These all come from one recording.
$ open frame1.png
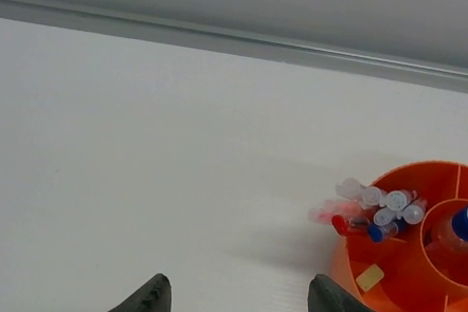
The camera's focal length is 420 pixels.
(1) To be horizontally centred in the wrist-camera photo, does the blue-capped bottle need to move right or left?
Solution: Left
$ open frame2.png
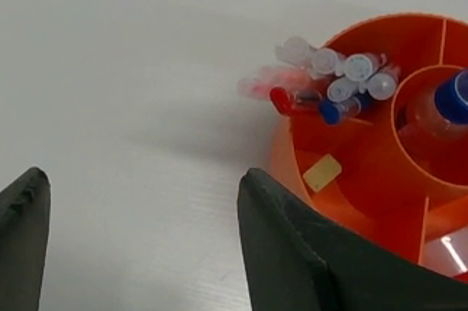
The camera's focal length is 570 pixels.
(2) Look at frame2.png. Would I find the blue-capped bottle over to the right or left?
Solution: Right
